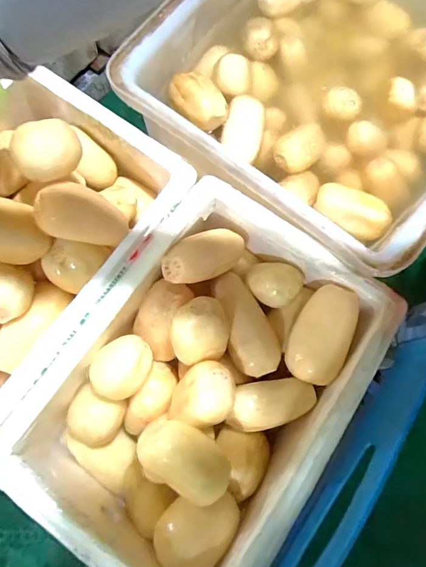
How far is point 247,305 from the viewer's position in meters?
0.652

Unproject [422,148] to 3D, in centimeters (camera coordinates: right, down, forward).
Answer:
(43.5, -28.2, 87.3)

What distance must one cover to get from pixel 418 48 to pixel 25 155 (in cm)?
91.5

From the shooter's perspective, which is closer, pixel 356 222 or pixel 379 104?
pixel 356 222

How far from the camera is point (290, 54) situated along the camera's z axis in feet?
2.996

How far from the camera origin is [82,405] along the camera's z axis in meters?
0.659

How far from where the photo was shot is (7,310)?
0.587 m

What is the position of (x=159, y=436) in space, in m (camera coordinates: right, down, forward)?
(-0.067, 0.188, 0.537)

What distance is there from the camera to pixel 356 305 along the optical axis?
62.4 centimetres

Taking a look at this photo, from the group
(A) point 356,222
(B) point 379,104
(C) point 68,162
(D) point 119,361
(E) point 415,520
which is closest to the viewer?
(C) point 68,162

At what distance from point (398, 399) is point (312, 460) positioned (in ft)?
0.427

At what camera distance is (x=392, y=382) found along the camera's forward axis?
0.569 metres

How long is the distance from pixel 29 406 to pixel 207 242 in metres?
0.325

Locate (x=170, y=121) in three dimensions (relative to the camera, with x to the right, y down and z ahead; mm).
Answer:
(-67, -256, 647)

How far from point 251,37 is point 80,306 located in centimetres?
66.2

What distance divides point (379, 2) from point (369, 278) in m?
0.758

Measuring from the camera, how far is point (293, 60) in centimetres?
91.4

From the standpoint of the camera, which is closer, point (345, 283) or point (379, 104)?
point (345, 283)

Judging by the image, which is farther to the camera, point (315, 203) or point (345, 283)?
point (315, 203)

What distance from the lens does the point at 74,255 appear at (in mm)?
604

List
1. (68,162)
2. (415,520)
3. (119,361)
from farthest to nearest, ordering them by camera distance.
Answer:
(415,520) → (119,361) → (68,162)

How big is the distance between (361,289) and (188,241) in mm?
258

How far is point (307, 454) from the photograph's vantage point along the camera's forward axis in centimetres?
55.6
